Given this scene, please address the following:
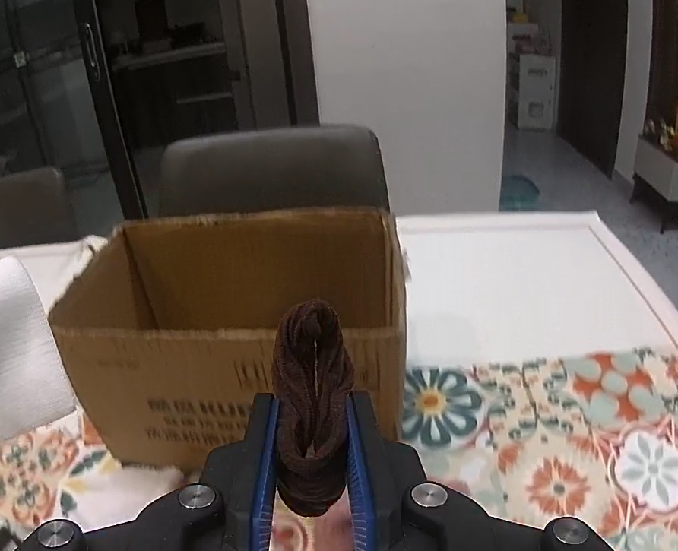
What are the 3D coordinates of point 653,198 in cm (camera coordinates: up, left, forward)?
(41.1, -167.7, 206.6)

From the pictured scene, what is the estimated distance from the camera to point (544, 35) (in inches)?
122.04

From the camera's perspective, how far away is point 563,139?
3185 mm

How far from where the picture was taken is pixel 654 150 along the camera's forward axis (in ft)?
6.313

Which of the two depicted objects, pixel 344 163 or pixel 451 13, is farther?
pixel 451 13

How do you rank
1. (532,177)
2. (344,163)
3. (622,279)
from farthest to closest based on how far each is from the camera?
(532,177) → (344,163) → (622,279)

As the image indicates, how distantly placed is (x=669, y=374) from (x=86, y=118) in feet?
6.030

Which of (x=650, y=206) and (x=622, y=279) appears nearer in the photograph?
(x=622, y=279)

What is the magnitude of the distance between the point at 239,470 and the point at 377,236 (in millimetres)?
300

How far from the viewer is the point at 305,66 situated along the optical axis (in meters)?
1.314

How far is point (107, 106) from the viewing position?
1.448 meters

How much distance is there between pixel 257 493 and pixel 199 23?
12.705ft

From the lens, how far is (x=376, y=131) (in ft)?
4.681

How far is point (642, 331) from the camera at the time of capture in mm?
435

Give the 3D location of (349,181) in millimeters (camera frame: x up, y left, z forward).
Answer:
(146, -17, 718)

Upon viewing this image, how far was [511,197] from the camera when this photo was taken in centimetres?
179.3

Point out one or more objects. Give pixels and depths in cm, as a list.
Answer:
- open brown cardboard box (226, 353): 25.2 cm
- dark brown knitted roll (312, 391): 11.9 cm
- worktop (515, 277): 53.6 cm

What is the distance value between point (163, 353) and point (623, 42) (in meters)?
2.956
